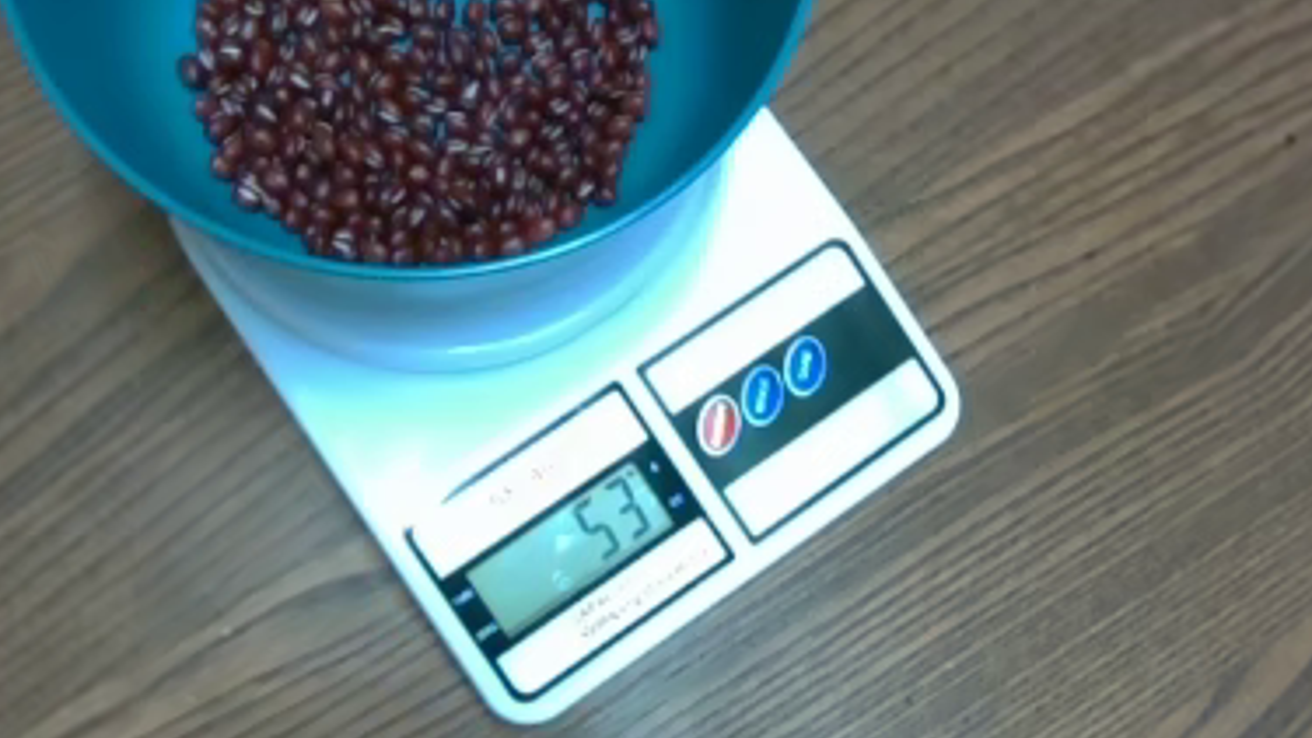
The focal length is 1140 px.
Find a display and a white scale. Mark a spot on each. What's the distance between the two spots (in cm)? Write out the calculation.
Display: at (607, 526), depth ≈ 29.3 cm
White scale: at (600, 424), depth ≈ 29.4 cm
Offset in the image plane ≈ 2.6 cm
Depth offset = 29.4 − 29.3 = 0.1 cm
Straight-line distance = √(offset in the image plane² + depth offset²) = √(2.6² + 0.1²) = 2.6 cm
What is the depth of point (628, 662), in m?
0.306
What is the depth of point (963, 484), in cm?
32.0
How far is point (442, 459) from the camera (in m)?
0.289
